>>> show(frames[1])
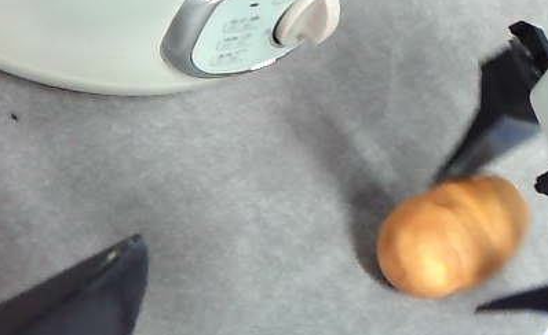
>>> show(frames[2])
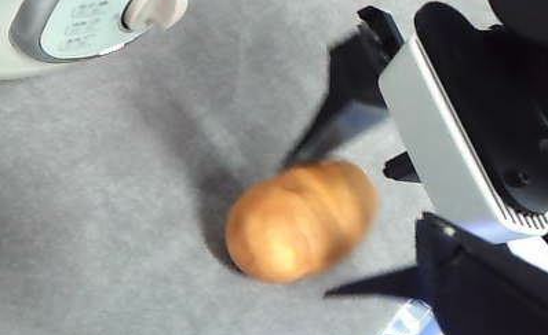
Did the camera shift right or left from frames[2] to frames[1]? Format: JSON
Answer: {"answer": "left"}
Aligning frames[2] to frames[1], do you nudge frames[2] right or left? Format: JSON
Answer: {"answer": "right"}
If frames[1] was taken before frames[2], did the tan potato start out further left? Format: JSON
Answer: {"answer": "no"}
